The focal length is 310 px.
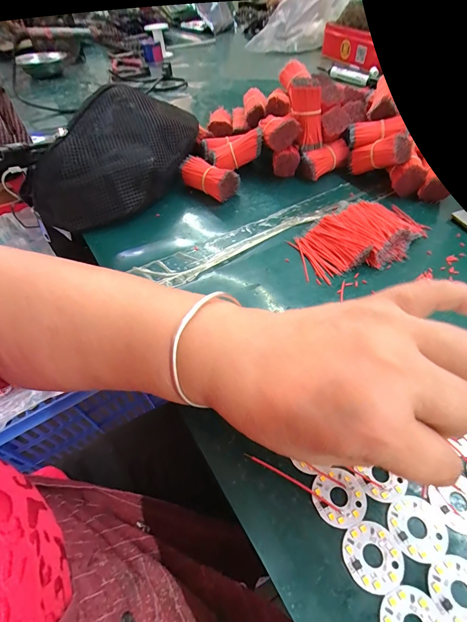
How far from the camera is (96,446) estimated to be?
13.47 inches

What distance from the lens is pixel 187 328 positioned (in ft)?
0.561

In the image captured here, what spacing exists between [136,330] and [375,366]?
0.128m

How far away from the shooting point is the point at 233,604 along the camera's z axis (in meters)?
0.249

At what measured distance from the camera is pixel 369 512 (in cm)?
18.0

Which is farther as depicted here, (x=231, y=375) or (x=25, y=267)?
(x=25, y=267)

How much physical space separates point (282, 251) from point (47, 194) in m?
0.266

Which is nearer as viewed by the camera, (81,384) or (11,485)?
(11,485)

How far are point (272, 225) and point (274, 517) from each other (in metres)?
0.284

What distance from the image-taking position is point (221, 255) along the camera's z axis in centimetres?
33.1

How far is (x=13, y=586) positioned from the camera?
0.133 m

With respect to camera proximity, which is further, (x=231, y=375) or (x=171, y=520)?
(x=171, y=520)

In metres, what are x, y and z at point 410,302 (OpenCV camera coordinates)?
(0.090, -0.004, 0.158)

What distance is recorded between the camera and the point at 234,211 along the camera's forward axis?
37.8 cm

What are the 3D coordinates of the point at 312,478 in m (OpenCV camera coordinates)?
(0.049, 0.104, 0.193)

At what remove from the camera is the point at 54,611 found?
0.462ft

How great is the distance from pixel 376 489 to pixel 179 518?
0.632 ft

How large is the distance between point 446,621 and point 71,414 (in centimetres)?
61.9

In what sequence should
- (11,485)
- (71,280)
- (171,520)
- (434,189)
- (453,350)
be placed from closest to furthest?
(453,350)
(11,485)
(71,280)
(171,520)
(434,189)

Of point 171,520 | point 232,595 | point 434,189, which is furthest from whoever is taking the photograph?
point 434,189

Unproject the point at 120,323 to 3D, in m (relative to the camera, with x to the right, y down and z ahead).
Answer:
(-0.066, 0.008, 0.184)

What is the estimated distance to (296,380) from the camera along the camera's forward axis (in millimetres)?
140

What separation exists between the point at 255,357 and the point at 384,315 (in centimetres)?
6.4
